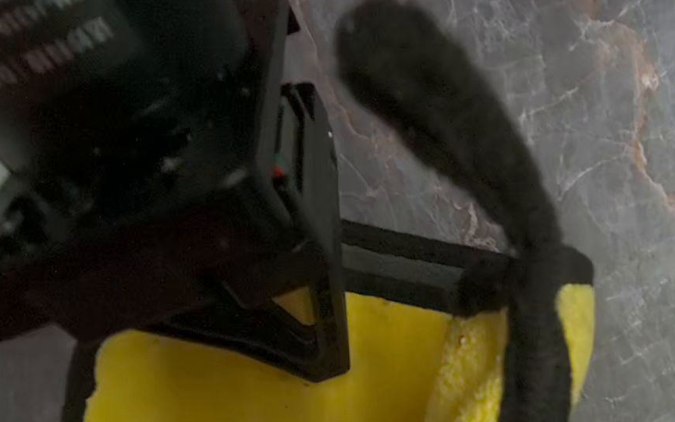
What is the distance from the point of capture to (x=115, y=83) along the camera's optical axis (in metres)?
0.109

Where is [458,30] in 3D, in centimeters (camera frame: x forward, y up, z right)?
(20.3, 6.3, 4.7)

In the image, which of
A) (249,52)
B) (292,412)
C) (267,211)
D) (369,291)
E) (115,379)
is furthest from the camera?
(115,379)

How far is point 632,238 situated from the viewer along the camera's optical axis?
0.172m

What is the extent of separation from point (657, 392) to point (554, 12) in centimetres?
13.7

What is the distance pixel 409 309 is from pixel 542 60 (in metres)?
0.099

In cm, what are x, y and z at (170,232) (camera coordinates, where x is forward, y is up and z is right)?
(9.8, -0.4, -2.6)

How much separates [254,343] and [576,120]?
0.132 m

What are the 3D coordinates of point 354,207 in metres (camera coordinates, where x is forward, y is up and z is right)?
(0.212, 0.001, 0.008)

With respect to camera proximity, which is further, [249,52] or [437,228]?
[437,228]

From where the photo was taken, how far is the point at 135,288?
104mm

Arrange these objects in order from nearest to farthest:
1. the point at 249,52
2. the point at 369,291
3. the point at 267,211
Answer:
1. the point at 267,211
2. the point at 249,52
3. the point at 369,291

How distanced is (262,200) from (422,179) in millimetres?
117

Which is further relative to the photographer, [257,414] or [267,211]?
[257,414]

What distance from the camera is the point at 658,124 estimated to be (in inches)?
6.81

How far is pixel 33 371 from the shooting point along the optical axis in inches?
10.15

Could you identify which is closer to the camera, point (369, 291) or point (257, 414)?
point (369, 291)

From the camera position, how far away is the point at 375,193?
210 mm

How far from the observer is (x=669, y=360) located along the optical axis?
0.163 metres

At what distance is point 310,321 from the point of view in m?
0.174

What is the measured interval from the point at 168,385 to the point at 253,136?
0.543 feet

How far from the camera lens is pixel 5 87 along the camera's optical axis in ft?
0.360

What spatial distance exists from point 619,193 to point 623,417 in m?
0.078
